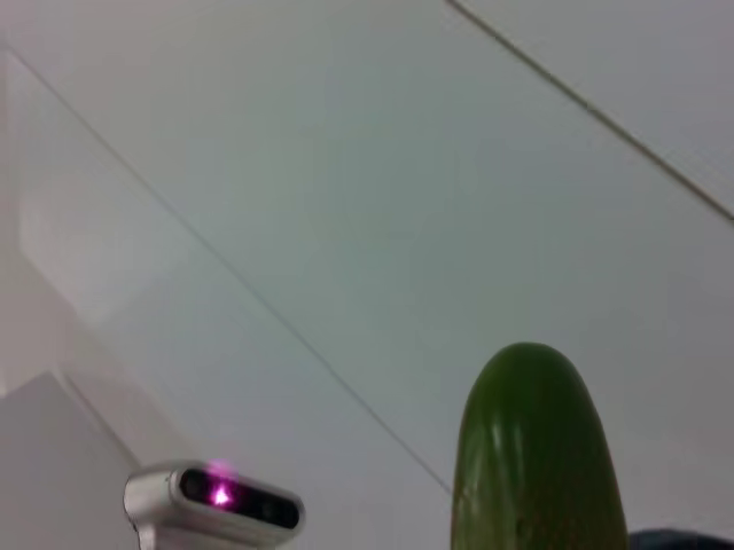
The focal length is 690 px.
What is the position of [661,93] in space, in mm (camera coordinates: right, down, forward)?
(141, -91, 345)

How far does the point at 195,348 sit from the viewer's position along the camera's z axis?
2.694 feet

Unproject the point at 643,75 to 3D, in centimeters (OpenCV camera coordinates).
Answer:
(13.3, -10.0, 34.7)

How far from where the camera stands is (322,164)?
1.702ft

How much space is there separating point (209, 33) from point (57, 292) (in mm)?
646

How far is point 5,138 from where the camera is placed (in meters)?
0.883

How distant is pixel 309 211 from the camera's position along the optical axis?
1.823 feet

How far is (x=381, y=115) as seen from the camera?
46.0cm

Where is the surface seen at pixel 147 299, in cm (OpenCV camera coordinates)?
(-27.6, 2.7, 84.4)

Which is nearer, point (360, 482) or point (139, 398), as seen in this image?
point (360, 482)

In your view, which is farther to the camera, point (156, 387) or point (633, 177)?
point (156, 387)

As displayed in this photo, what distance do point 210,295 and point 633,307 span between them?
461 millimetres

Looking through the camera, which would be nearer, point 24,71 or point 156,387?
point 24,71

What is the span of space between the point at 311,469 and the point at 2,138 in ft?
1.873

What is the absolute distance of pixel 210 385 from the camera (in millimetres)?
845

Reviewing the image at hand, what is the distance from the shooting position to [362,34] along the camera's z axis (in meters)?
0.439

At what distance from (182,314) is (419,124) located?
455mm

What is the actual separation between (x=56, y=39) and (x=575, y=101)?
53.5cm

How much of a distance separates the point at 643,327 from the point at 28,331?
1.118 m

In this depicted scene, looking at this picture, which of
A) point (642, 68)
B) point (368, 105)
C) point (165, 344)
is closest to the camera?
point (642, 68)

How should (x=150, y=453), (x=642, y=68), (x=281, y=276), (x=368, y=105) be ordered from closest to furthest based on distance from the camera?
(x=642, y=68)
(x=368, y=105)
(x=281, y=276)
(x=150, y=453)

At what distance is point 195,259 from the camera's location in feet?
2.350

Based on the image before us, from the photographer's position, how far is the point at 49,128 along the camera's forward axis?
2.583 ft
